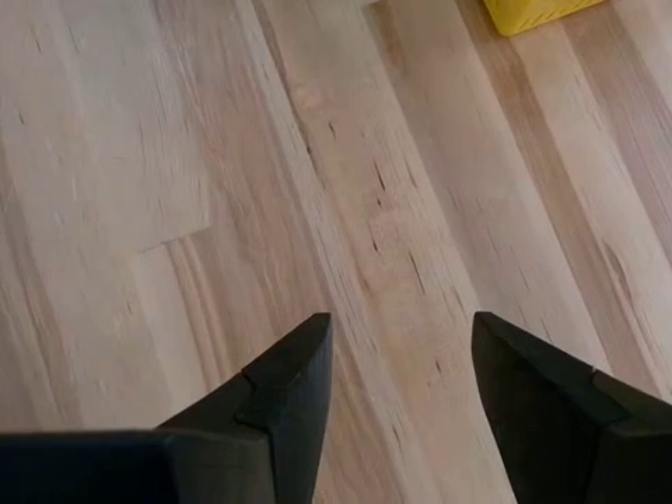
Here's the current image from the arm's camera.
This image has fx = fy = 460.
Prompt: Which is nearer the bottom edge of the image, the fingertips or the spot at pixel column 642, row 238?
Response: the fingertips

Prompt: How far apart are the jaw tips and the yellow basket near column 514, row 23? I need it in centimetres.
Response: 16.0

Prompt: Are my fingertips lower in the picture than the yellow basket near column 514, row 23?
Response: yes

